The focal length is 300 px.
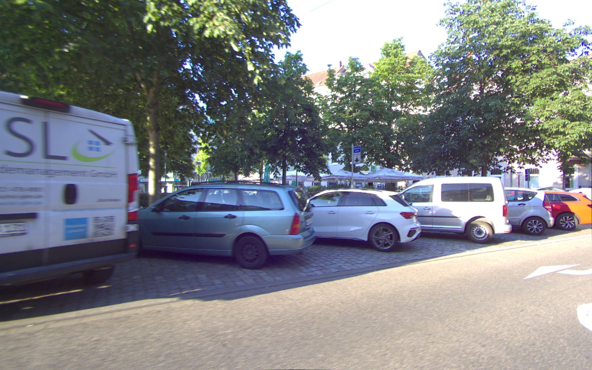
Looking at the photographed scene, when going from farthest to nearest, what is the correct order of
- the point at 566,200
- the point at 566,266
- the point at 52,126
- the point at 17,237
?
1. the point at 566,200
2. the point at 566,266
3. the point at 52,126
4. the point at 17,237

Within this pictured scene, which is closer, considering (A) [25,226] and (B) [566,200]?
(A) [25,226]

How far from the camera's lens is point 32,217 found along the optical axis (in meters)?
3.16

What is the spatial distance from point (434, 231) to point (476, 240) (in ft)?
5.37

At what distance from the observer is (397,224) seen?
6905mm

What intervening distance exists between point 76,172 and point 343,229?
5.41 meters

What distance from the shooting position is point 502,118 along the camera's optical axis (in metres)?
14.0

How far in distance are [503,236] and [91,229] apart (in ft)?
34.9

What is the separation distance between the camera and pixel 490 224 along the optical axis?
8486 mm

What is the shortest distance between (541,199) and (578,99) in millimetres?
5654

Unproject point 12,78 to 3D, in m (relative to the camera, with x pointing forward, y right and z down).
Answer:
(5.78, -5.45, -1.99)

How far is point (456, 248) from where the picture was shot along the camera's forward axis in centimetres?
738

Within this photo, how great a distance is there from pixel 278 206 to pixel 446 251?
4.44 m

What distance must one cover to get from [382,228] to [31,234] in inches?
252

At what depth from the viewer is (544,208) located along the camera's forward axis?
10.3 metres

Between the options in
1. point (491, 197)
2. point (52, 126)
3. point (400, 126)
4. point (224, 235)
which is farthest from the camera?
point (400, 126)

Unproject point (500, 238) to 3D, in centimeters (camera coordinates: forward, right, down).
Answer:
(876, 584, 143)

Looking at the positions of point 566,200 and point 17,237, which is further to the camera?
point 566,200

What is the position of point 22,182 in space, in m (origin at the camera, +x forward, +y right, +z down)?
(3.09, -2.81, -0.04)

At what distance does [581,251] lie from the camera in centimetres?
750

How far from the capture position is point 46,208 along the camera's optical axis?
3.27 m

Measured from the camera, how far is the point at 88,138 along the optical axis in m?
3.64

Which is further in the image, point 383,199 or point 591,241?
point 591,241
